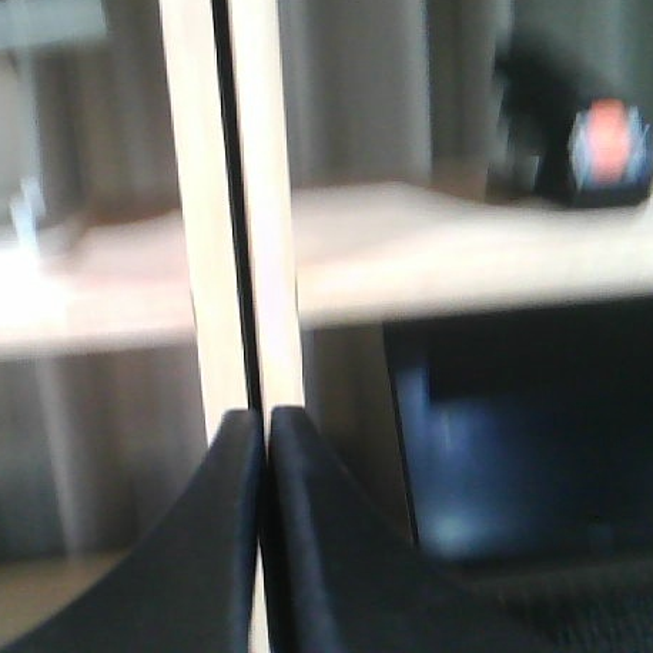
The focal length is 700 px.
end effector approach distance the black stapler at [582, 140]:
0.236 meters
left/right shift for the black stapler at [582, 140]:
right by 0.160 meters
